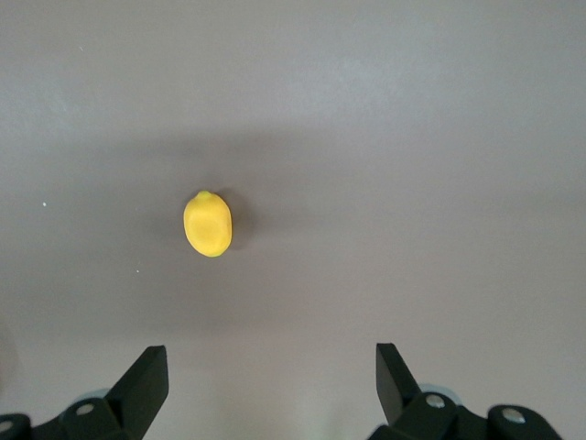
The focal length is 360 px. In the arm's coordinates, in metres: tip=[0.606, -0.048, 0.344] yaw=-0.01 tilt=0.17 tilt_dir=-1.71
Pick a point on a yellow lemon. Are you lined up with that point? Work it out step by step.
Yellow lemon: pixel (206, 215)
Going straight down, the gripper lands at: (290, 194)
Offset right in the image ≈ -0.105 m
Offset up in the image ≈ -0.014 m
Image right, in the arm's axes = (cos(yaw), sin(yaw)) = (cos(-0.01), sin(-0.01)) = (1.000, -0.010)
Image up, in the arm's axes = (-sin(yaw), cos(yaw)) = (0.010, 1.000)
Move = offset right * image right + offset up * image up = -0.105 * (1.000, -0.010) + (-0.014) * (0.010, 1.000) = (-0.105, -0.013) m
Target = tip + move = (0.606, -0.048) + (-0.105, -0.013) = (0.501, -0.061) m
Length of the move = sqrt((-0.105)^2 + (-0.013)^2) = 0.106 m
Lined up (within 0.02 m)? 0.106 >= 0.02, so no
